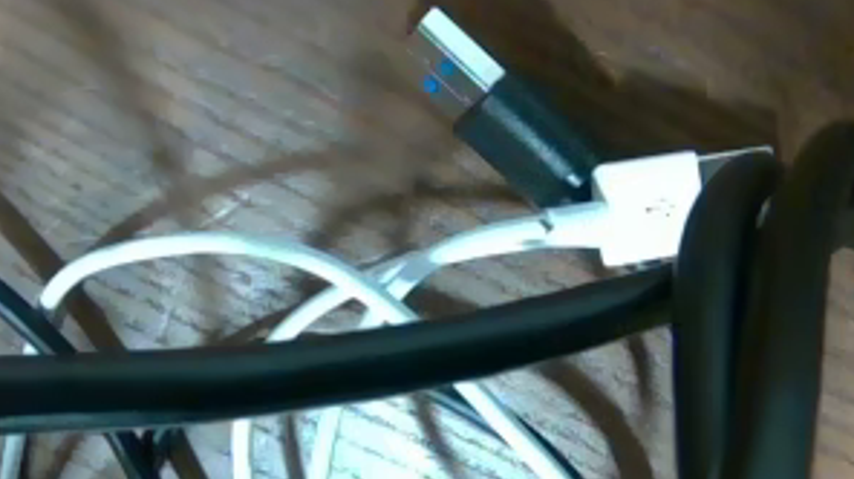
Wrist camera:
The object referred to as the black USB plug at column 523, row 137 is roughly 34 millimetres long.
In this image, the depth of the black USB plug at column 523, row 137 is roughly 126 millimetres.
